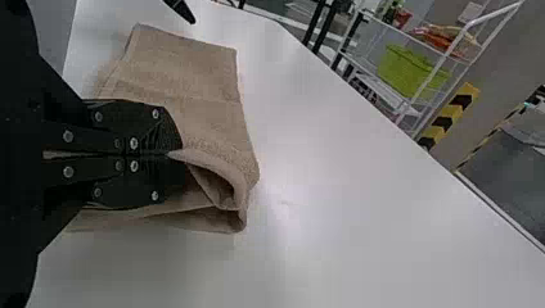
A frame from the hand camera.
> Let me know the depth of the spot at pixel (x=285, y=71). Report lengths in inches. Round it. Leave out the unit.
25
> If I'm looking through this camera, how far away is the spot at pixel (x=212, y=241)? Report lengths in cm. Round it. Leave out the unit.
23
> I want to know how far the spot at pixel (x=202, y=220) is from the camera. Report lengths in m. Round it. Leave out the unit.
0.23
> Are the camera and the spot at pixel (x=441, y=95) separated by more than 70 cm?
yes
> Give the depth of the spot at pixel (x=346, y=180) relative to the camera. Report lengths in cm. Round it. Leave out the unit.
37
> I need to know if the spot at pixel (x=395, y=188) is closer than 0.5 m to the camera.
yes
